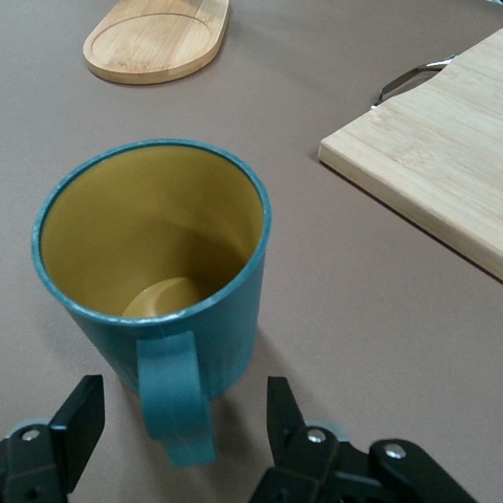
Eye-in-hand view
What is the distance between the camera and the rectangular bamboo cutting board at pixel (447, 152)? Answer in metres. Return JSON.

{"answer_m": 0.268}

What's the distance from my viewpoint to the cup at pixel (151, 235)? Answer in metres. Return JSON.

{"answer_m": 0.199}

Report the horizontal and vertical correction that brings the gripper in line with the cup at pixel (151, 235). Answer in metres. Return JSON. Positive means right and up.

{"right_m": -0.018, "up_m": 0.069}

Please give the horizontal and the vertical move that line up the jaws with the rectangular bamboo cutting board at pixel (447, 152). Answer in metres. Return JSON. Use signs: + is right and up.

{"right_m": 0.168, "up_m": 0.121}

